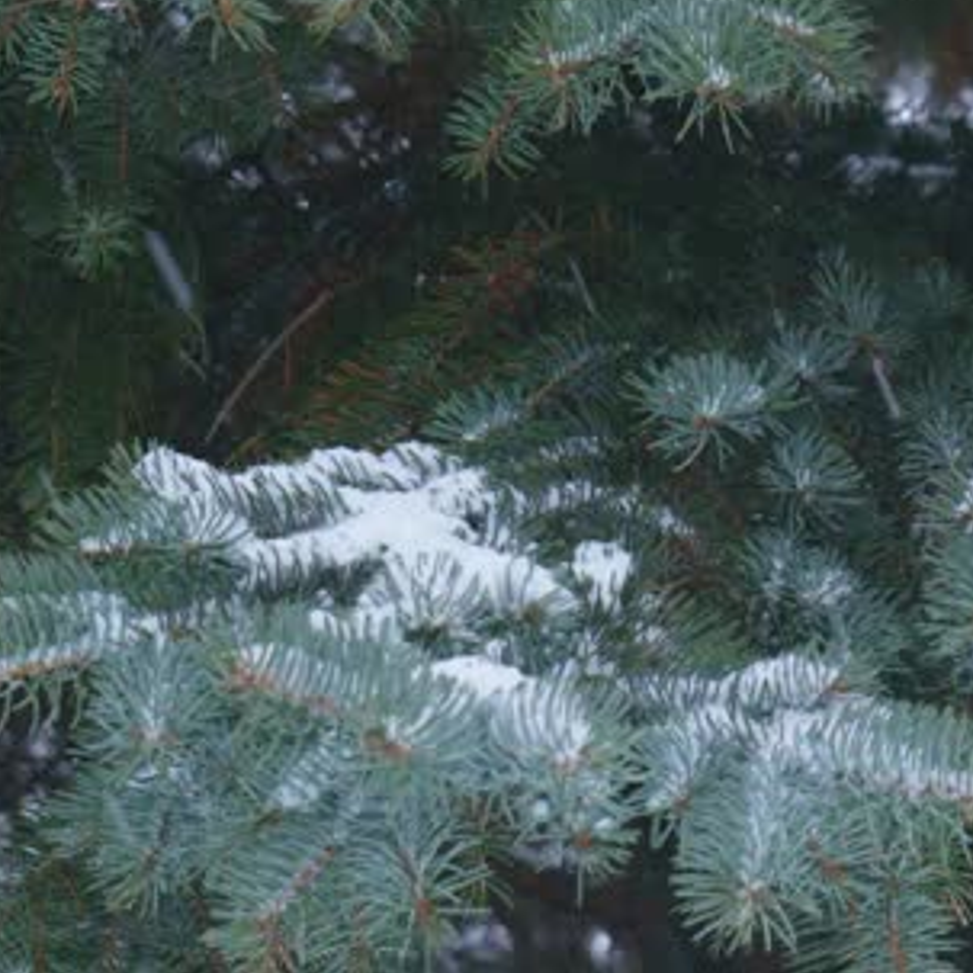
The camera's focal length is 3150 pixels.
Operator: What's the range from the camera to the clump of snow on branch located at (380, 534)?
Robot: 1.30 meters
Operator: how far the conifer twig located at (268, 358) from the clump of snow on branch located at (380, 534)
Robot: 0.37 meters
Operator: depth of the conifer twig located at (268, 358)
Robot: 1.65 meters
